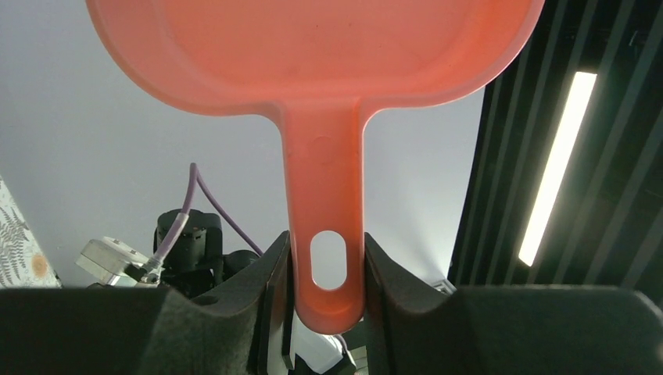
nearest to cam (the spot at pixel (192, 55)|the spot at pixel (485, 173)) ... The spot at pixel (192, 55).
the spot at pixel (84, 233) observed depth ... 64.4 cm.
the spot at pixel (256, 329) depth (from camera) ... 6.8 cm.
the spot at pixel (431, 115) camera depth ... 83.0 cm.
depth order the spot at pixel (532, 98) vs the spot at pixel (83, 230) - farther ... The spot at pixel (532, 98).
point-to-point distance the spot at pixel (192, 55)–the spot at pixel (84, 233) ... 70.0 cm.
the spot at pixel (431, 115) to the spot at pixel (485, 173) straight line ... 205.2 cm.
